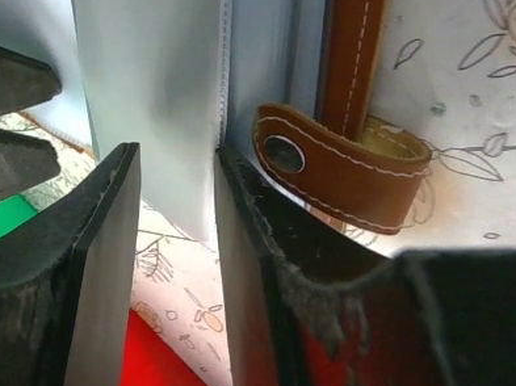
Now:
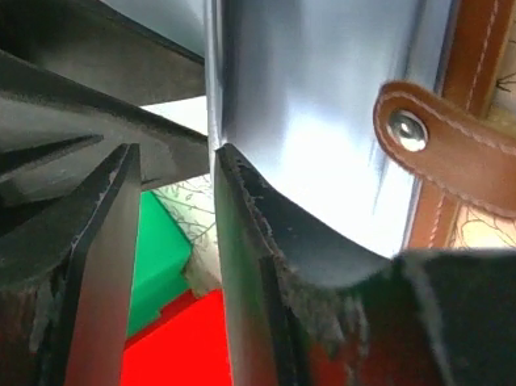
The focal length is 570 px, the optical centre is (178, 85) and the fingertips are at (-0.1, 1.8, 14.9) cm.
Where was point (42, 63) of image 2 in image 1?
out of view
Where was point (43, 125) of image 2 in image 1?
out of view
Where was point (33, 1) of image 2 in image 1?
out of view
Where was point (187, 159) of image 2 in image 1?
[25, 167]
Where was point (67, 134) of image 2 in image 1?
out of view
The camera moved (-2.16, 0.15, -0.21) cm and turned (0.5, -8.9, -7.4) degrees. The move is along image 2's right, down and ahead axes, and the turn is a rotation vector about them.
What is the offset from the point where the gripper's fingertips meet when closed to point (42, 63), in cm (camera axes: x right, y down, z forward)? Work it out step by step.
Match in image 1: out of view, so can't triangulate
Depth by eye ≈ 20.2 cm
Right of the camera = (x - centre x) * depth / focal length = (42 - 178) * 20.2 / 570 = -4.8 cm
Down from the camera = (y - centre y) * depth / focal length = (63 - 85) * 20.2 / 570 = -0.8 cm
From the fingertips = (right, down, depth) - fingertips = (-4.8, -0.8, 20.2) - (-0.1, 1.8, 14.9) = (-4.7, -2.6, 5.3) cm
Would the fingertips close on that exact spot? no
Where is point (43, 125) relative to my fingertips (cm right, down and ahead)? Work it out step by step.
Match in image 1: out of view, so can't triangulate
Depth by eye ≈ 16.0 cm
Right of the camera = (x - centre x) * depth / focal length = (43 - 178) * 16.0 / 570 = -3.8 cm
Down from the camera = (y - centre y) * depth / focal length = (125 - 85) * 16.0 / 570 = 1.1 cm
From the fingertips = (right, down, depth) - fingertips = (-3.8, 1.1, 16.0) - (-0.1, 1.8, 14.9) = (-3.7, -0.7, 1.1) cm
Would the fingertips close on that exact spot? maybe
